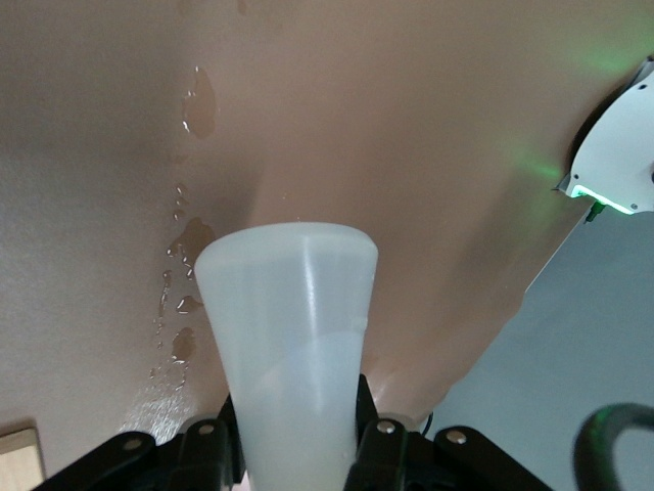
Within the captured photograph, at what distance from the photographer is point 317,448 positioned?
0.124 meters

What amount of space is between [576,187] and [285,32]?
473 millimetres

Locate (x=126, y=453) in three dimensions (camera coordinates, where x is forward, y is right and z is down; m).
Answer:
(0.102, -0.053, 0.054)

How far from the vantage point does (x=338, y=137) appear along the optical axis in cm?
30.0

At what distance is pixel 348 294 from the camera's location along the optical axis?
0.135 meters

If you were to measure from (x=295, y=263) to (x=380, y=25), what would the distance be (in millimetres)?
208

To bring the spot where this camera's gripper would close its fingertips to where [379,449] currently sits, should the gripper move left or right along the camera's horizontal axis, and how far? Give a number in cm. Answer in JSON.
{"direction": "right", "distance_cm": 2.4}

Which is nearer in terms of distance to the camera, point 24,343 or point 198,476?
point 198,476

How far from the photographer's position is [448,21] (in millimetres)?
286

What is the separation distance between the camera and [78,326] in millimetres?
282

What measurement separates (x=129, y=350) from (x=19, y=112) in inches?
7.98

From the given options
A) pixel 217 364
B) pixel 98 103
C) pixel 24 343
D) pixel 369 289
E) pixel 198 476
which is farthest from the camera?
pixel 217 364

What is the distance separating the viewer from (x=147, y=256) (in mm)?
277

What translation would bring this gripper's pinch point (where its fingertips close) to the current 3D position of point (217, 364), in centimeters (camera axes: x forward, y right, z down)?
(23.7, -10.3, 6.0)

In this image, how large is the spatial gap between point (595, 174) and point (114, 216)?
1.779 ft

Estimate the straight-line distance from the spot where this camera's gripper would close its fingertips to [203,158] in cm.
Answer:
16.2

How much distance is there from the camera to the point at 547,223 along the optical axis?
63.7 cm

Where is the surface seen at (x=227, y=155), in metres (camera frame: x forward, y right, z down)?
(0.261, -0.067, -0.060)

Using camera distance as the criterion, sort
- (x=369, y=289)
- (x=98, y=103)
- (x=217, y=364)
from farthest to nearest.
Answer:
1. (x=217, y=364)
2. (x=98, y=103)
3. (x=369, y=289)

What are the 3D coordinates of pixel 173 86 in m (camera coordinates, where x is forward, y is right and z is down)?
(0.217, -0.086, -0.089)

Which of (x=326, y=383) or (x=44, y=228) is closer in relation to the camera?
(x=326, y=383)

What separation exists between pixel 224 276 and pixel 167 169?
5.72 inches

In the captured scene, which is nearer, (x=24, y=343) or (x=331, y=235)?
(x=331, y=235)

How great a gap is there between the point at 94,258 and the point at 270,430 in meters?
0.195

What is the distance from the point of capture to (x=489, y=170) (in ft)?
1.457

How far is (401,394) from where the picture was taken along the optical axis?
79.8 cm

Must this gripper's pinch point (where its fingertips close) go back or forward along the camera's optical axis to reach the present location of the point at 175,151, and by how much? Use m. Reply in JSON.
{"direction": "forward", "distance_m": 0.077}
